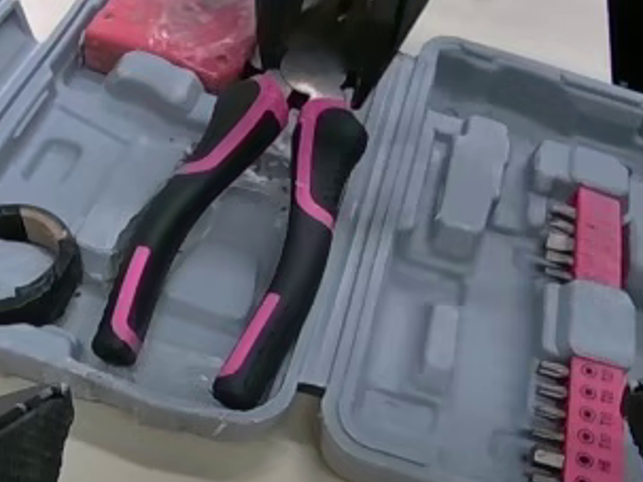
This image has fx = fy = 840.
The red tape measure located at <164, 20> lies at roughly 316 millimeters from the camera.
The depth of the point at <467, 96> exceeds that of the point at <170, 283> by 85 millimeters.
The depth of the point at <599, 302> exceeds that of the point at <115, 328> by 43 millimeters.
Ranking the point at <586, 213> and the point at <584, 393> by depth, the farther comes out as the point at <586, 213>.
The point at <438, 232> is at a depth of 276 millimeters.
